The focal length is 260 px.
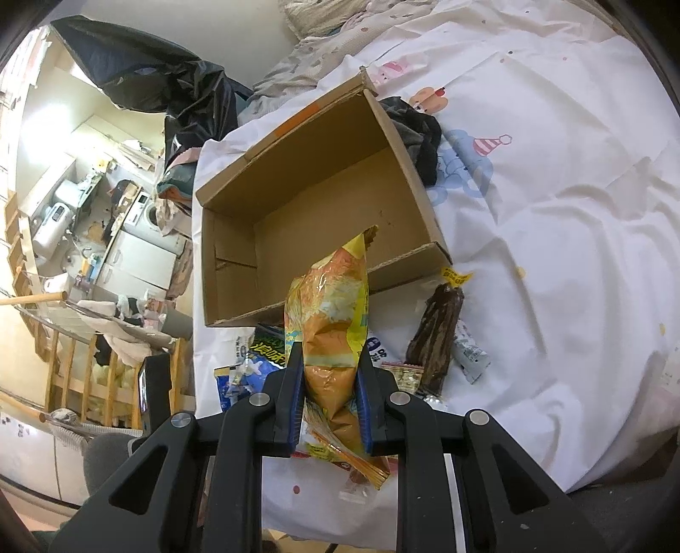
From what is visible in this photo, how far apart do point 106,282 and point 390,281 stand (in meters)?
2.657

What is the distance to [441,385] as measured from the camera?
0.189m

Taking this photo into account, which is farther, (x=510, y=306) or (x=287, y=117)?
(x=287, y=117)

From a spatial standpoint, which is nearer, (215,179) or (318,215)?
(318,215)

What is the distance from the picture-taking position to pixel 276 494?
0.233m

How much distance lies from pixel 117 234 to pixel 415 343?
2978 mm

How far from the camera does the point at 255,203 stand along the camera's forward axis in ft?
1.224

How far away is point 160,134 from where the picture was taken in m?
2.679

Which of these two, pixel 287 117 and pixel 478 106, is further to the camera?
pixel 287 117

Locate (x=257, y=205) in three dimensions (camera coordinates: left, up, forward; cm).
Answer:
(11.0, 11.9, 37.9)

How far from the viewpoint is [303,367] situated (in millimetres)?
99

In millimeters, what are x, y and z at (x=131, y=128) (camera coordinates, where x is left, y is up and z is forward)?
(2625, 2043, 2251)

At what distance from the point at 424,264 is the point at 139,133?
389.8cm

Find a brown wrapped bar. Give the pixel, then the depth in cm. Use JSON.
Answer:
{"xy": [436, 336], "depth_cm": 20.0}

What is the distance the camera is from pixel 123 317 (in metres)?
1.791

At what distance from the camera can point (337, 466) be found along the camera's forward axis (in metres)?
0.206

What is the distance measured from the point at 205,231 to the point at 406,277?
281 mm

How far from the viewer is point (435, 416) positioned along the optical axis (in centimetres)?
6.6
